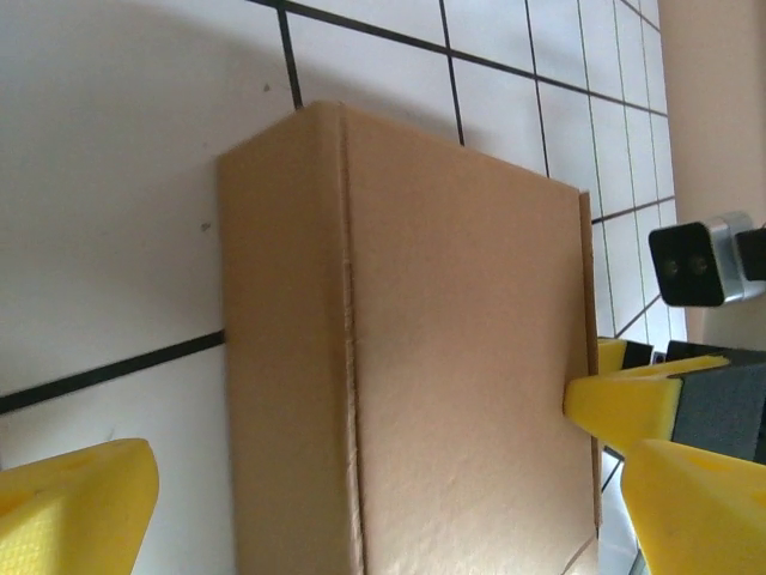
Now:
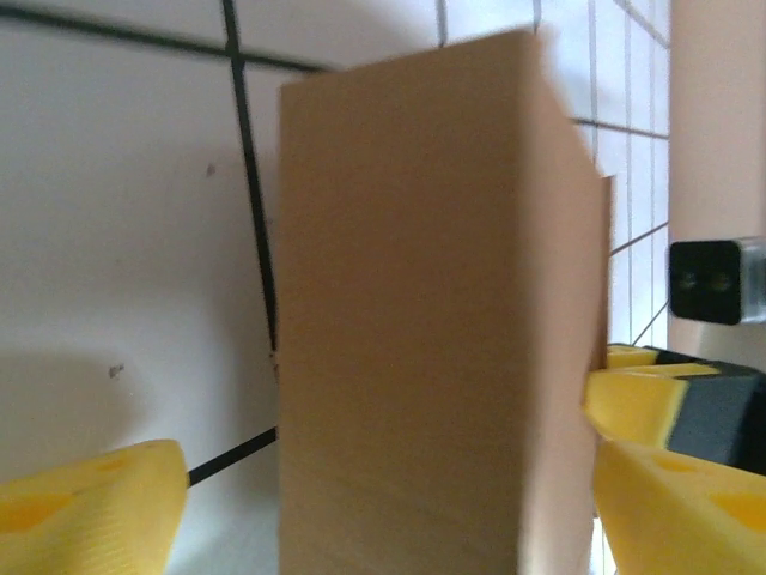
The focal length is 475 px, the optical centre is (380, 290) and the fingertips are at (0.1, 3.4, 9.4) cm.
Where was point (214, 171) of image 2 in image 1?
[269, 89]
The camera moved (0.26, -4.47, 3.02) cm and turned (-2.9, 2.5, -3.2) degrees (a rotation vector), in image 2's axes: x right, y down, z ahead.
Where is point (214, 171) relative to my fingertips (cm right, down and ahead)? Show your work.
Same point in image 1: (269, 89)
Lens distortion: small
With the camera's turn undone = (269, 89) rotated by (2.9, -2.5, 3.2) degrees = (257, 51)
Shift in y = 51 - 171 = -120 px
Pixels from centre = 51 - 290 = -239 px
Depth = (focal length * move down - pixels from centre * move ahead) / shift = (475 * (-4.47) - (-239) * 3.02) / (-120) = (-2123.25 - (-721.78)) / (-120) = -1401.47 / (-120) = 11.7 cm
Right of the camera = (x - centre x) * depth / focal length = (214 - 380) * 11.7 / 475 = -4.1 cm
Down from the camera = (y - centre y) * depth / focal length = (171 - 290) * 11.7 / 475 = -2.9 cm
Offset = (right, down, depth) - fingertips = (-4.1, -2.9, 11.7) - (0.1, 3.4, 9.4) = (-4.2, -6.3, 2.3) cm
Would closing now pinch that exact spot? no
